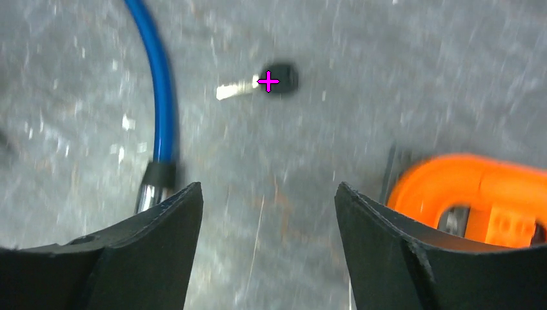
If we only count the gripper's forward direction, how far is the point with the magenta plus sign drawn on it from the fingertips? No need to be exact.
0.10 metres

